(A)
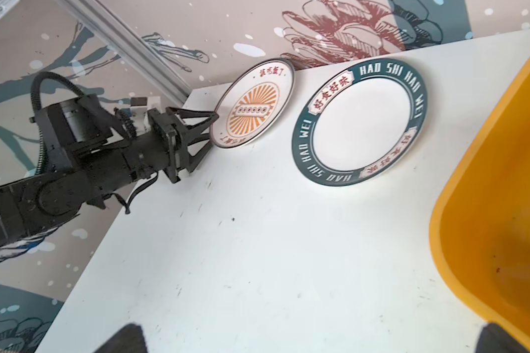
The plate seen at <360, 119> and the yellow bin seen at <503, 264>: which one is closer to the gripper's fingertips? yellow bin
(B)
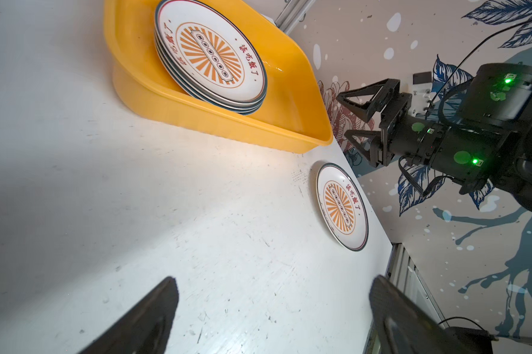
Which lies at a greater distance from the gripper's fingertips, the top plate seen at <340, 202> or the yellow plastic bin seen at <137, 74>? top plate
